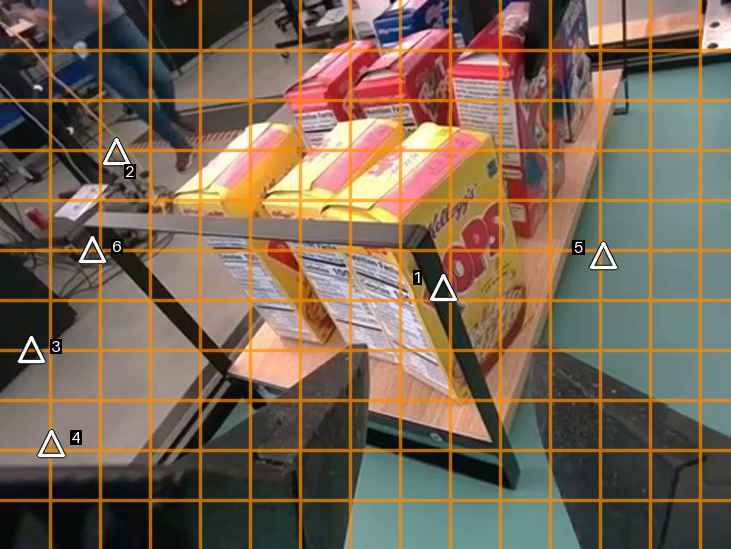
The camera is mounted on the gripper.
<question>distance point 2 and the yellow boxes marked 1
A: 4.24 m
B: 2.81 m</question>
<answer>A</answer>
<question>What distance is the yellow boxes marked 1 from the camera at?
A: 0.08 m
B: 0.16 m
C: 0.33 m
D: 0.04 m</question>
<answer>B</answer>
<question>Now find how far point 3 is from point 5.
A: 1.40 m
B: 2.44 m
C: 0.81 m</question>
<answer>B</answer>
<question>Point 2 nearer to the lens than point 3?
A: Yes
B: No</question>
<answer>B</answer>
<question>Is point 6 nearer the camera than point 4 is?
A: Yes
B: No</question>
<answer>B</answer>
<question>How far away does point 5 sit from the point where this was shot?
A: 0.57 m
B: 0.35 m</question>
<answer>B</answer>
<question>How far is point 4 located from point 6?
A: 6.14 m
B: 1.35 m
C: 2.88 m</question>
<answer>B</answer>
